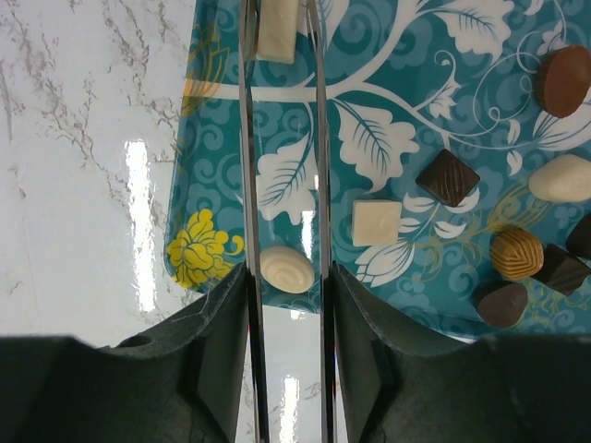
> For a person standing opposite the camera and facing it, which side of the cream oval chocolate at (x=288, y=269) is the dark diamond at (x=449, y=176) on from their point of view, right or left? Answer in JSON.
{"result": "left"}
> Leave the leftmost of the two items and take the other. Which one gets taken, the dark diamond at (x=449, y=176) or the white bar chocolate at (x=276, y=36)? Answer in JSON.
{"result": "the dark diamond"}
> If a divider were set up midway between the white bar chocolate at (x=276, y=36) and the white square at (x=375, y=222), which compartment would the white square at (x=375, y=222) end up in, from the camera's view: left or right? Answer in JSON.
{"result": "right"}
